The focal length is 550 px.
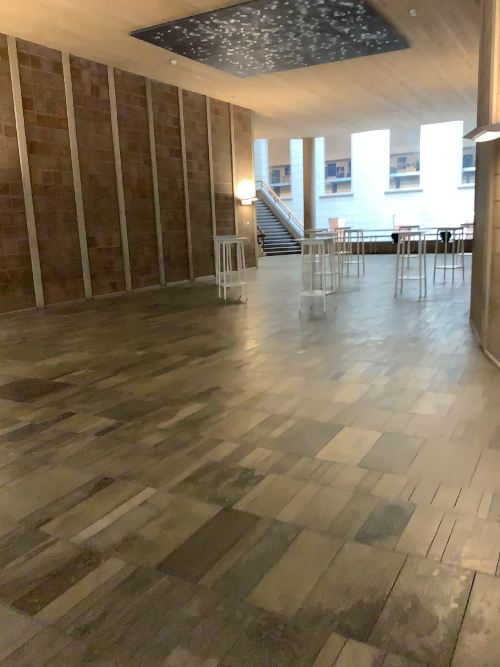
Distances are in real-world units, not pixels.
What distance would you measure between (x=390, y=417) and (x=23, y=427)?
276cm

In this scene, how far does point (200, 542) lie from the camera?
8.62 feet

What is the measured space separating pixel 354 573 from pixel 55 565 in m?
1.33

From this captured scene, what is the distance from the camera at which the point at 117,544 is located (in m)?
2.62

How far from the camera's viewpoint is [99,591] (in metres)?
2.29

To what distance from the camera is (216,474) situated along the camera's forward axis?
131 inches

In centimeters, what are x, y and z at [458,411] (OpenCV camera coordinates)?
(157, 61, 419)

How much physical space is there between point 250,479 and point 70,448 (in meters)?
1.33

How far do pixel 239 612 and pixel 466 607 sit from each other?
874 millimetres

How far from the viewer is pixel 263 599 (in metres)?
2.21

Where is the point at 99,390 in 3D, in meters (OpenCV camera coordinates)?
(-1.35, 0.53, 4.92)

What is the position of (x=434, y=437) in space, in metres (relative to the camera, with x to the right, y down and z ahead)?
(1.24, 0.72, 3.74)

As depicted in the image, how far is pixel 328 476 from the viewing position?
3.24m

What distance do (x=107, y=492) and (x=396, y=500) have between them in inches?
63.0

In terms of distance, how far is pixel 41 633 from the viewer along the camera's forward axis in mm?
2090

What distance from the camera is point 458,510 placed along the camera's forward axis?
282cm

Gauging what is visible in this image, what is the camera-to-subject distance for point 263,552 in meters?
2.53
